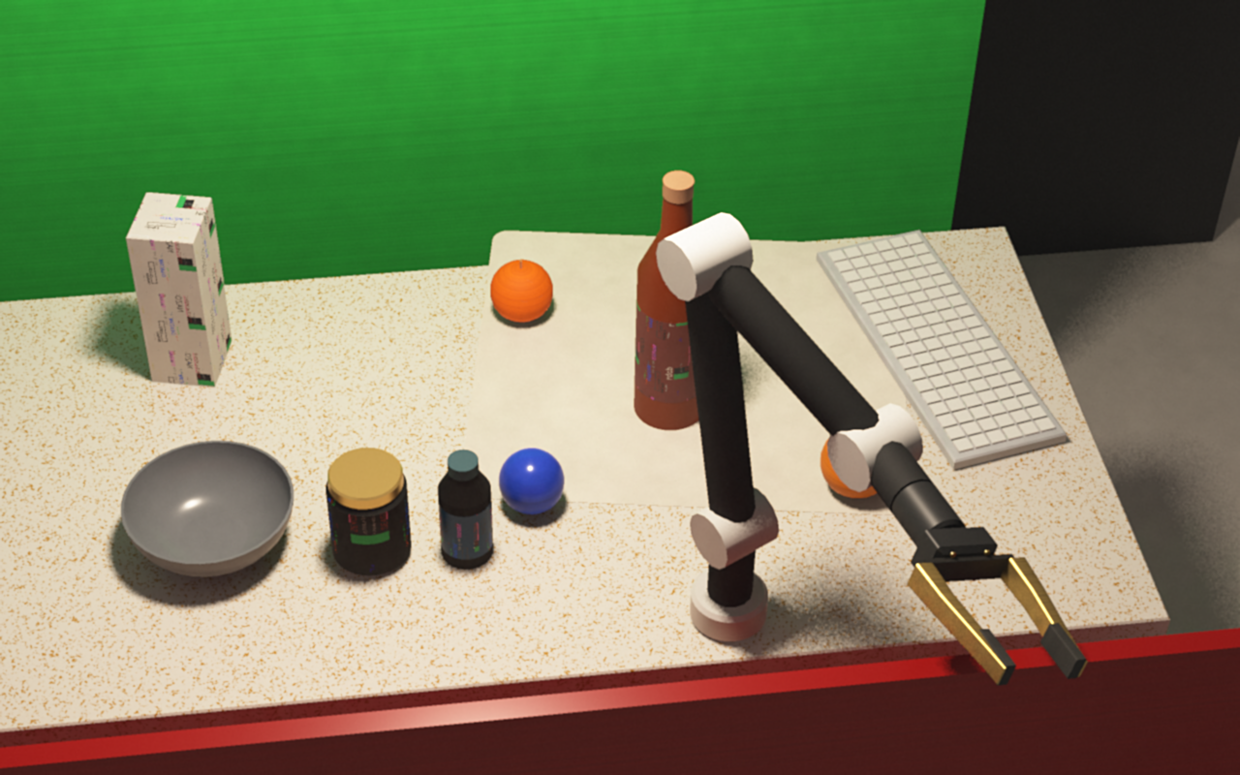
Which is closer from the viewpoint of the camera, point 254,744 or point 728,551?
point 254,744

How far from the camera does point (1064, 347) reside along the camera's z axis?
3407 mm

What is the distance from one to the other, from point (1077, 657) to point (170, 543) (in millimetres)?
919

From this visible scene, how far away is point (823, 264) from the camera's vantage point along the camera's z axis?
245.3 centimetres

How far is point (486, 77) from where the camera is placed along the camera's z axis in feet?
8.357

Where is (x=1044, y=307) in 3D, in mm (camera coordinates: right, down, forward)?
(684, -129, 3476)

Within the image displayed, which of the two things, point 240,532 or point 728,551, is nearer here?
point 728,551

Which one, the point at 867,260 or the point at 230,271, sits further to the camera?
the point at 230,271

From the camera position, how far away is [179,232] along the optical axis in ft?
7.158

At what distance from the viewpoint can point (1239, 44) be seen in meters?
3.327

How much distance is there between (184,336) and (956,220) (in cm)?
160.3

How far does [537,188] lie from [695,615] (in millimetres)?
787

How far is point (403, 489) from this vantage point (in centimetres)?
207.1

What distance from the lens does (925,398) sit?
7.492 feet

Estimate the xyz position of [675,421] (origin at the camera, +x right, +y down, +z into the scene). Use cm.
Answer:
(5.8, 3.6, 225.9)

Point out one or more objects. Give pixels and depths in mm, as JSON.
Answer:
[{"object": "keyboard", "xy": [940, 350], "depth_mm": 2340}, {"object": "bottle", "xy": [465, 512], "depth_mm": 2065}]

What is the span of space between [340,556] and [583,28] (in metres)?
0.753

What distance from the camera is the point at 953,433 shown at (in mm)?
2245
